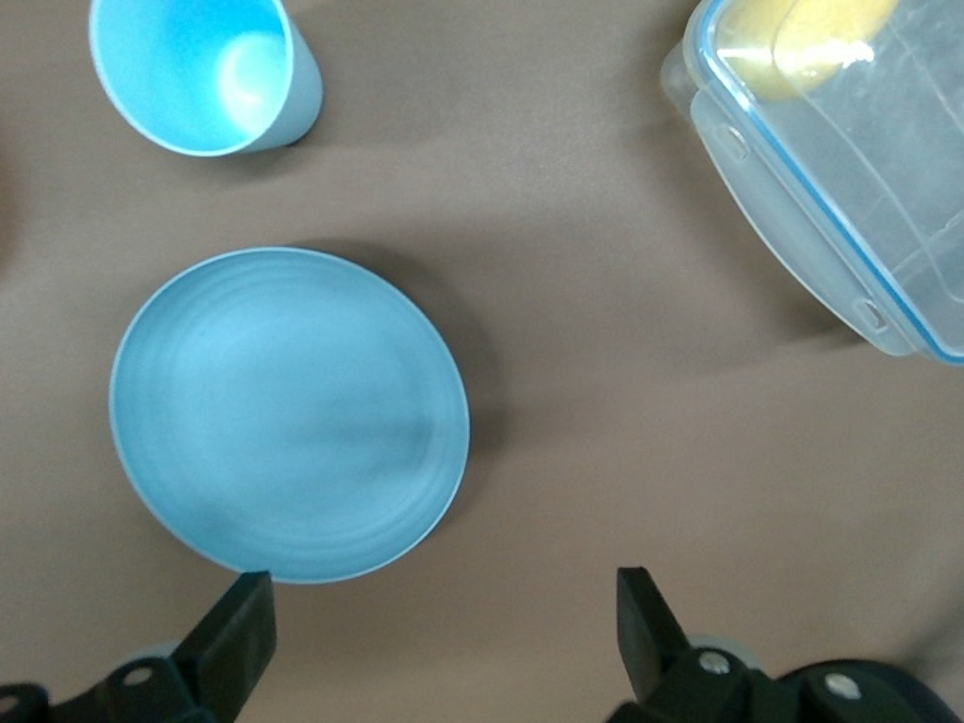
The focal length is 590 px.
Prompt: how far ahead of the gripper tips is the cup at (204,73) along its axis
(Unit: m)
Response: 0.146

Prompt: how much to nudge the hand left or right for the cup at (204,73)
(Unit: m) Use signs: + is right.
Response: -0.127

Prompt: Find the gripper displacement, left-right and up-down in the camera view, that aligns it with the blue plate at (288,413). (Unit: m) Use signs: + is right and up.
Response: -0.104, 0.009

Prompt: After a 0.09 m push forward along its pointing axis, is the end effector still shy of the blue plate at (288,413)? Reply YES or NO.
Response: YES.

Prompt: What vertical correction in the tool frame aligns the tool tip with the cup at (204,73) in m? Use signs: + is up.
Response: 0.188

